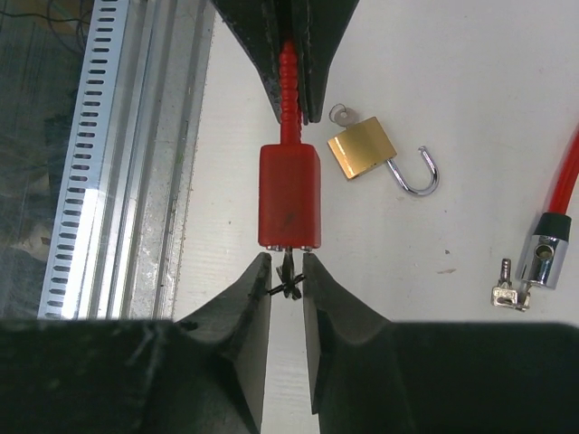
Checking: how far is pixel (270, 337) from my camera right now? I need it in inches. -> 12.0
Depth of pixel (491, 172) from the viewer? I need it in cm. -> 30.6
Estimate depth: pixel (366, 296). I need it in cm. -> 30.2
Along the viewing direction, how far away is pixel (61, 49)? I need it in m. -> 0.359
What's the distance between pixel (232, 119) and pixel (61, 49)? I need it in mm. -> 202
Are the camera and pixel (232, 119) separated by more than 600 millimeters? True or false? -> false
